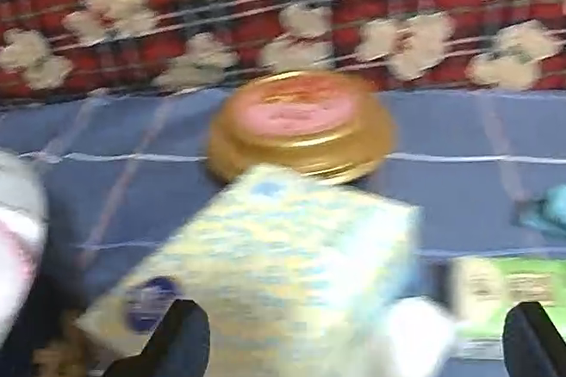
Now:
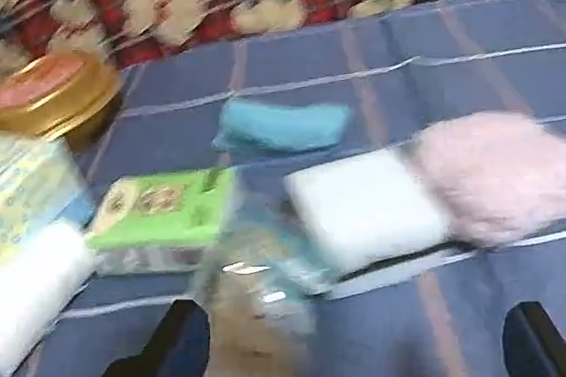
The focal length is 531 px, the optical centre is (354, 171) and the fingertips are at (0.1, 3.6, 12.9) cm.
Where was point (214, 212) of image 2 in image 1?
out of view
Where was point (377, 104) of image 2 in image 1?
out of view
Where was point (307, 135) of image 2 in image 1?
out of view
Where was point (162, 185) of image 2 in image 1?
[523, 271]
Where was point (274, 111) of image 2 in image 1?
out of view
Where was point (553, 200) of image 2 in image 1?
out of view
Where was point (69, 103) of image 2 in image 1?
[357, 145]
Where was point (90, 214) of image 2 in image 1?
[435, 290]
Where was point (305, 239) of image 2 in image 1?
out of view
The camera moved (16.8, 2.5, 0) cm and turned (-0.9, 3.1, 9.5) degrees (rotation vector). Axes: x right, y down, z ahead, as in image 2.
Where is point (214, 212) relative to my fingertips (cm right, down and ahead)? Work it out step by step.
Same point in image 1: out of view, so can't triangulate
Depth by eye ≈ 22.6 cm
Right of the camera ≈ -6.1 cm
Down from the camera ≈ 1.8 cm
Offset = (right, down, depth) - fingertips = (-6.1, 1.8, 22.6) - (0.1, 3.6, 12.9) = (-6.2, -1.8, 9.7) cm
Between the fingers? no
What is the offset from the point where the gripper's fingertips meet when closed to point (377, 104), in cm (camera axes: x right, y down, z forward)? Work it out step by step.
Same point in image 1: out of view, so can't triangulate
Depth by eye ≈ 33.1 cm
Right of the camera = (x - centre x) × depth / focal length = (377 - 354) × 33.1 / 531 = 1.4 cm
Down from the camera = (y - centre y) × depth / focal length = (104 - 171) × 33.1 / 531 = -4.2 cm
Offset = (right, down, depth) - fingertips = (1.4, -4.2, 33.1) - (0.1, 3.6, 12.9) = (1.3, -7.8, 20.2) cm
Between the fingers? no
